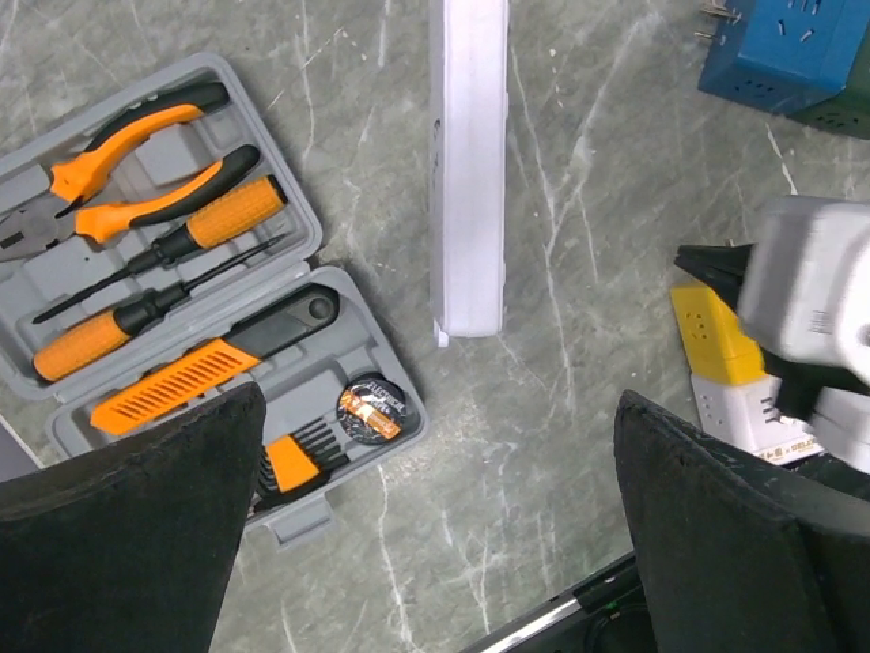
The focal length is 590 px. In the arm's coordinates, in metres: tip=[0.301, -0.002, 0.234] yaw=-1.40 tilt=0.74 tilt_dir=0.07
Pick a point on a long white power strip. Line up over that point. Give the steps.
Long white power strip: at (458, 316)
Going straight down, the gripper lands at: (424, 302)
Offset right in the image ≈ 0.015 m
Offset up in the image ≈ 0.001 m
Image right, in the arm's axes = (cos(yaw), sin(yaw)) = (cos(-1.40), sin(-1.40)) = (0.170, -0.985)
Image up, in the arm's axes = (-sin(yaw), cos(yaw)) = (0.985, 0.170)
Move = offset right × image right + offset up × image up = 0.015 × (0.170, -0.985) + 0.001 × (0.985, 0.170) = (0.004, -0.015) m
Goal = tip + move = (0.301, -0.002) + (0.004, -0.015) = (0.305, -0.017) m
Length of the move = √(0.004² + (-0.015)²) = 0.016 m
Already lined up (within 0.02 m)? 0.016 < 0.02, so yes
